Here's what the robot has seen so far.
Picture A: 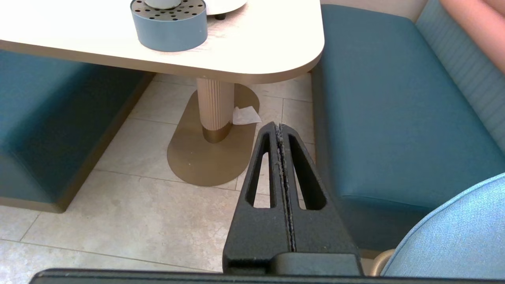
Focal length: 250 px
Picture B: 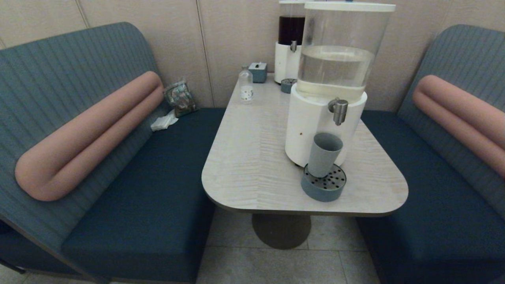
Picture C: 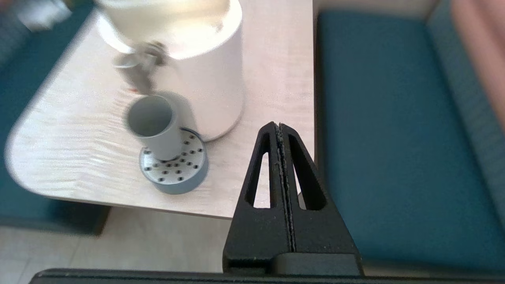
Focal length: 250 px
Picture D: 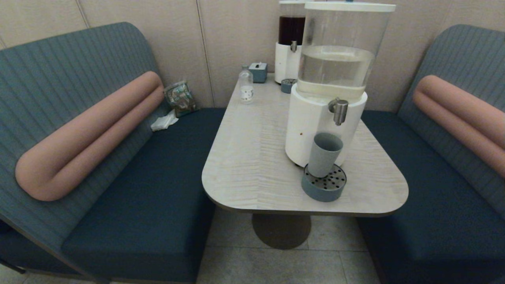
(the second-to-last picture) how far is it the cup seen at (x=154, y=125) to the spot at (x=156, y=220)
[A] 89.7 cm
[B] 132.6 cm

A

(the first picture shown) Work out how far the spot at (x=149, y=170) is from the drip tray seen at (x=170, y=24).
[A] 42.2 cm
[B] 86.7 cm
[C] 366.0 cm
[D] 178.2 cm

B

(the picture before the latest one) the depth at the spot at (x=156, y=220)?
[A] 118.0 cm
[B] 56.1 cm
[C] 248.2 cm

A

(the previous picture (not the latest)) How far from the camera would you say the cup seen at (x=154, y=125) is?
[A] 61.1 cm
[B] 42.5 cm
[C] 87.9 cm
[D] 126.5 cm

B

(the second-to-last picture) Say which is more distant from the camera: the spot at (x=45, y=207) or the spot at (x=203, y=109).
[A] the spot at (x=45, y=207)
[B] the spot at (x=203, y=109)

A

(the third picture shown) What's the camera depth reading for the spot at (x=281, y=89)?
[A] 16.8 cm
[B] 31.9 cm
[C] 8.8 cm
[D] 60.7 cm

D

